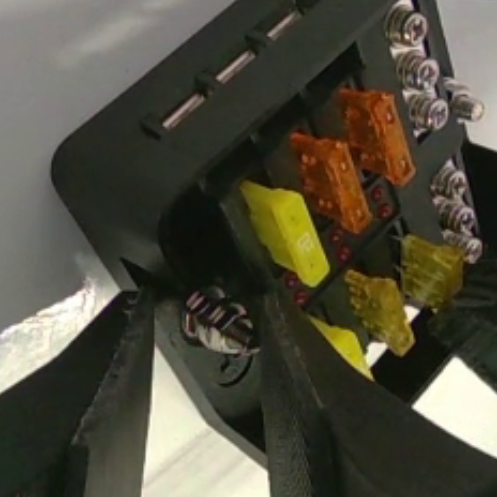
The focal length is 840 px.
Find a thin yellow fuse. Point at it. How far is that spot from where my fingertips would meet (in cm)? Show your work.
Where the fingertips would meet: at (172, 299), depth ≈ 15.0 cm
Thin yellow fuse: at (279, 215), depth ≈ 13.5 cm
Forward = object depth - fingertip depth = 13.5 - 15.0 = -1.5 cm
Right of the fingertips ≈ 1.8 cm
Down from the fingertips ≈ -1.5 cm
Total distance = sqrt(forward^2 + right^2 + down^2) = sqrt((-1.5)^2 + 1.8^2 + (-1.5)^2) = 2.8 cm
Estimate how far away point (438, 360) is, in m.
0.180
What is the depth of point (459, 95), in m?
0.163
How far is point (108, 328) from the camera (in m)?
0.120
